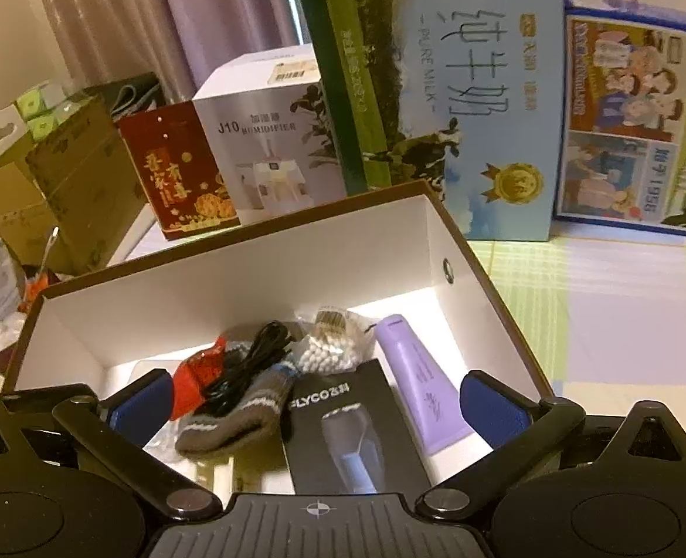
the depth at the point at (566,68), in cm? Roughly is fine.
Approx. 31 cm

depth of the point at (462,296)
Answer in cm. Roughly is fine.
Approx. 30 cm

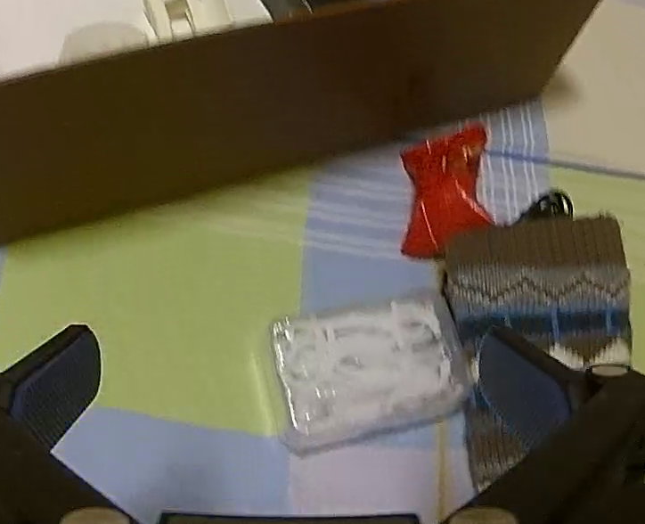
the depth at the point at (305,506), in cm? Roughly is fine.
Approx. 28 cm

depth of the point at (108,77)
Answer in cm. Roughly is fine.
Approx. 22 cm

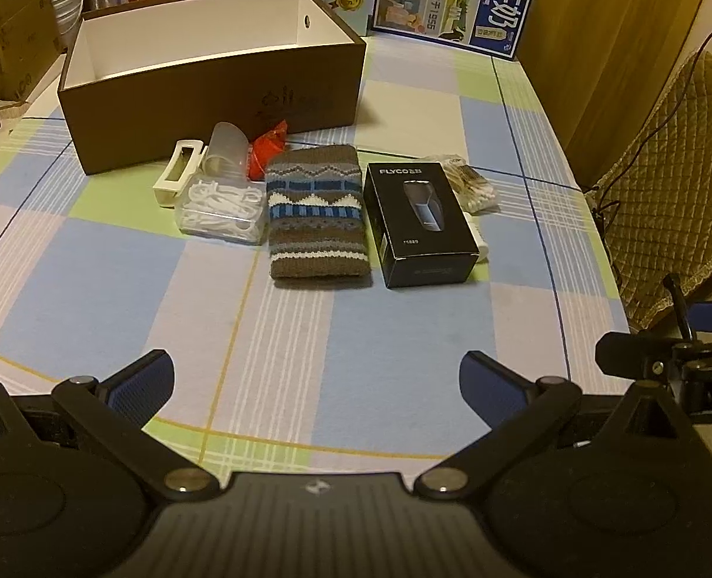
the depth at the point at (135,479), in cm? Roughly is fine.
Approx. 6 cm

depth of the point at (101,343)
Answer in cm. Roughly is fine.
Approx. 32 cm

